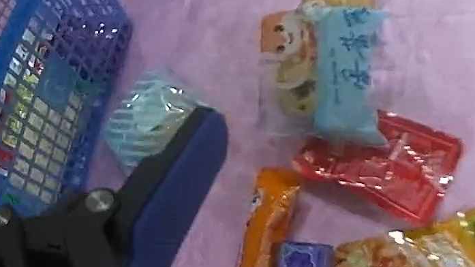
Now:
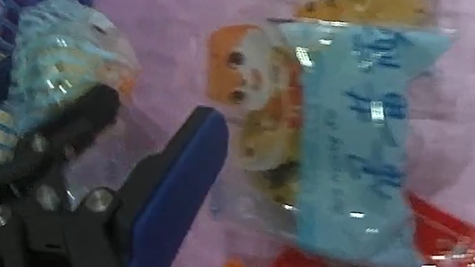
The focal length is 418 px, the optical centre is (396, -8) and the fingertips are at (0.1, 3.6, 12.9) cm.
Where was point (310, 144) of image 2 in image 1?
[321, 69]
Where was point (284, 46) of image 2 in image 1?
[306, 19]
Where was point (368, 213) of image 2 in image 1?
[353, 101]
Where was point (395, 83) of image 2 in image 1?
[364, 30]
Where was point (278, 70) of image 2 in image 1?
[303, 32]
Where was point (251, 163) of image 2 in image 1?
[287, 85]
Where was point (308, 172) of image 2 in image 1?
[320, 85]
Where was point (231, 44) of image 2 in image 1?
[275, 21]
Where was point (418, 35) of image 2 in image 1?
[374, 11]
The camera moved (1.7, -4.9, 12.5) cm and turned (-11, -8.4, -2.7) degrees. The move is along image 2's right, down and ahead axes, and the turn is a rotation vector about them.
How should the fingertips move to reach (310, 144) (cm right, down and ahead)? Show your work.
Match in image 1: (321, 69)
Lens distortion: large, but it has little effect on this depth
Corrected for the turn = (321, 69) rotated by (11, 8.4, 2.7) degrees = (382, -15)
Disparity in y = -15 - 144 = -159 px
Pixels from centre = -15 - (-8) = -7 px
Depth = (focal length * move down - pixels from centre * move ahead) / disparity = (418 * (-4.9) - (-7) * 12.5) / (-159) = (-2048.2 - (-87.5)) / (-159) = -1960.7 / (-159) = 12.3 cm
Right of the camera: about -2.7 cm
Down from the camera: about 4.8 cm
From the fingertips = (right, down, depth) - fingertips = (-2.7, 4.8, 12.3) - (0.1, 3.6, 12.9) = (-2.8, 1.2, -0.6) cm
If I closed now, would that point be between the fingertips? maybe
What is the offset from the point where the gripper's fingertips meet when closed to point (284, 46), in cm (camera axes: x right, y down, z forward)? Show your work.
Match in image 1: (306, 19)
Lens distortion: small
Corrected for the turn = (306, 19) rotated by (11, 8.4, 2.7) degrees = (369, -64)
Disparity in y = -64 - 46 = -110 px
Pixels from centre = -64 - (-8) = -56 px
Depth = (focal length * move down - pixels from centre * move ahead) / disparity = (418 * (-4.9) - (-56) * 12.5) / (-110) = (-2048.2 - (-700)) / (-110) = -1348.2 / (-110) = 12.3 cm
Right of the camera = (x - centre x) * depth / focal length = (284 - 396) * 12.3 / 418 = -3.3 cm
Down from the camera = (y - centre y) * depth / focal length = (46 - (-8)) * 12.3 / 418 = 1.6 cm
From the fingertips = (right, down, depth) - fingertips = (-3.3, 1.6, 12.3) - (0.1, 3.6, 12.9) = (-3.4, -2.0, -0.6) cm
If I closed now, would that point be between the fingertips? no
